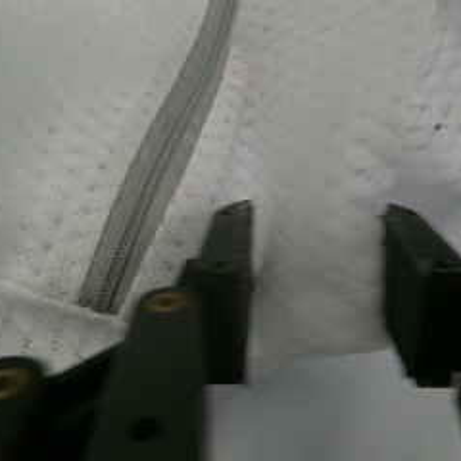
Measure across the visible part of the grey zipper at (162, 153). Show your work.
Real size ~ 1.6 cm
Edge pixels: (141, 144), (187, 165)
Size in pixels = sqrt((187 - 141)**2 + (165 - 144)**2) = 51 px
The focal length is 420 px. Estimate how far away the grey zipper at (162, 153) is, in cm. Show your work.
Distance from the camera = focal length * real size / size in pixels = 420 * 1.6 / 51 = 13.2 cm
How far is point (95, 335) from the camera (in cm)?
10.4
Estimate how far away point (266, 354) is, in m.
0.114
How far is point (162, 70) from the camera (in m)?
0.156
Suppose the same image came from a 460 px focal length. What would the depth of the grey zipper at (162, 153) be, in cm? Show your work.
Distance from the camera = focal length * real size / size in pixels = 460 * 1.6 / 51 = 14.4 cm
